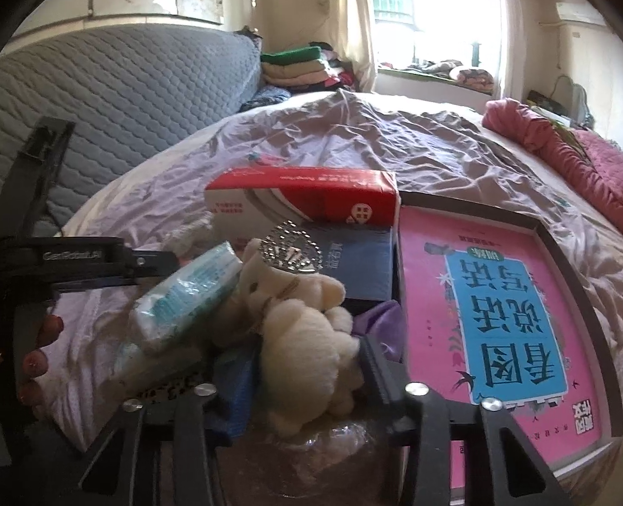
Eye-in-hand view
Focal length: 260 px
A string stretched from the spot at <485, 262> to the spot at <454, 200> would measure 9 cm.
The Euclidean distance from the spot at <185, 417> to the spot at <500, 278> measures 28 cm.
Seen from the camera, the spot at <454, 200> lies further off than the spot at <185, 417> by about 22 cm.
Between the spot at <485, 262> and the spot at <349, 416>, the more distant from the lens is the spot at <485, 262>.
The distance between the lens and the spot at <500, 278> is 21 cm.
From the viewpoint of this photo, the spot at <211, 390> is 7 cm away.
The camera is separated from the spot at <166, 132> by 72 cm.
